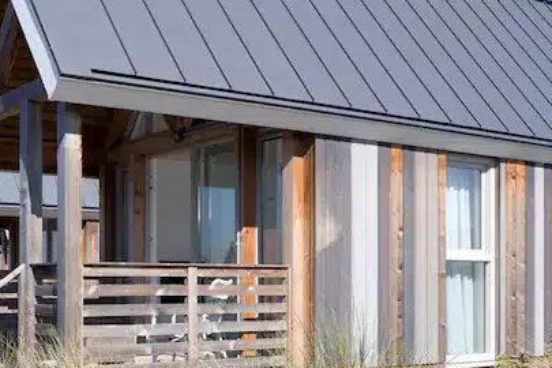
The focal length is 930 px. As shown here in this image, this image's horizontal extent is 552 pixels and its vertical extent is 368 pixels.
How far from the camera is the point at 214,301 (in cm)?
1020

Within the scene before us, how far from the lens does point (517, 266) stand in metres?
11.3

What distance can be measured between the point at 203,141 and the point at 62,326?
11.9 feet

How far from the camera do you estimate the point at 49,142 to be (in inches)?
485

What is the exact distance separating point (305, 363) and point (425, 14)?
5.34 meters

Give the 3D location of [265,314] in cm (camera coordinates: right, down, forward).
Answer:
(-12, 132, 954)

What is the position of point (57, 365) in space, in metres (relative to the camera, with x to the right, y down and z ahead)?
(-1.61, 1.35, 6.77)

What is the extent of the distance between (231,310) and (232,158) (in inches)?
101

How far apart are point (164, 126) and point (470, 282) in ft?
13.4

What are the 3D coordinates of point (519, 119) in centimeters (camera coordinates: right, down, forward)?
(282, -75, 1135)

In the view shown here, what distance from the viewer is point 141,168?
477 inches

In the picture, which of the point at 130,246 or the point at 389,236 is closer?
the point at 389,236

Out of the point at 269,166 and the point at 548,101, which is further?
the point at 548,101

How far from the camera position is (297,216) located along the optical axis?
931 centimetres

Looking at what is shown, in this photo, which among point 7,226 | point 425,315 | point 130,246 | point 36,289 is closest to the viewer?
point 36,289

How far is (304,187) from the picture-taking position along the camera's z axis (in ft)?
30.8

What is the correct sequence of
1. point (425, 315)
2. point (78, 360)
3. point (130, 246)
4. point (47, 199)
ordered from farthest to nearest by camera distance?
point (47, 199) → point (130, 246) → point (425, 315) → point (78, 360)

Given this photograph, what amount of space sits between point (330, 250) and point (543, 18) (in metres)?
7.12

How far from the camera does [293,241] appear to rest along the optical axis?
9.26 m

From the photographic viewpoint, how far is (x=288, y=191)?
368 inches

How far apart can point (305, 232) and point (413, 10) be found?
13.6 feet

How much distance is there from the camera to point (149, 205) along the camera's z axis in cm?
1210
